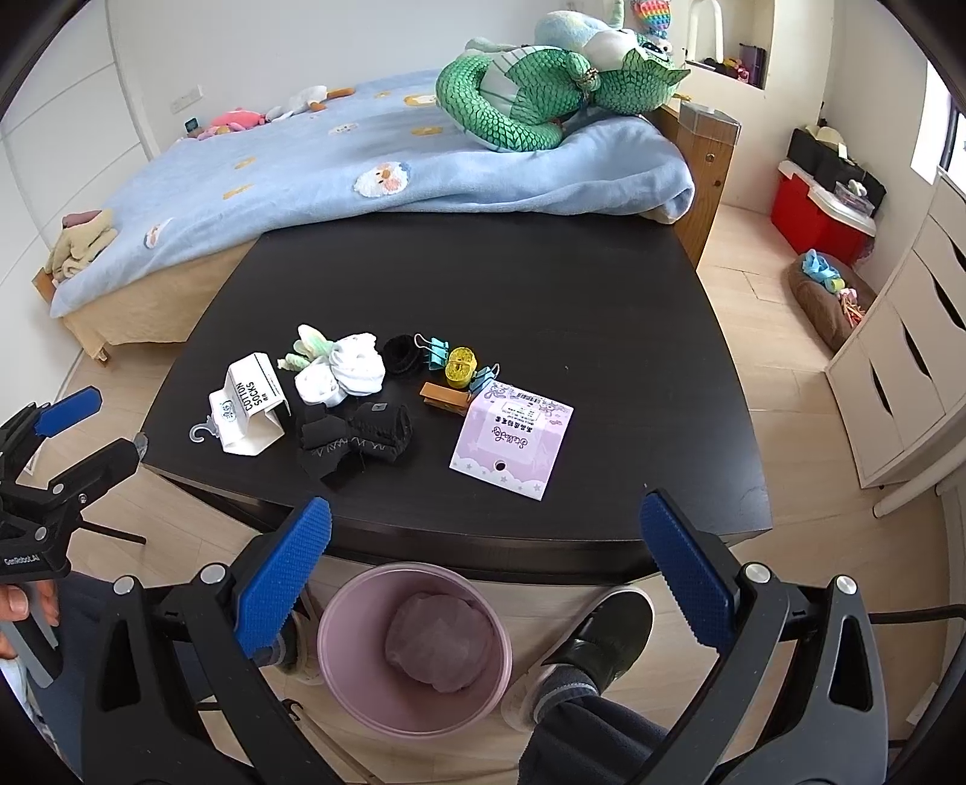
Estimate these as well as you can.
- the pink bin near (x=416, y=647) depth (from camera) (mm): 443
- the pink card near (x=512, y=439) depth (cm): 23.3
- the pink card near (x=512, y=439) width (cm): 6.4
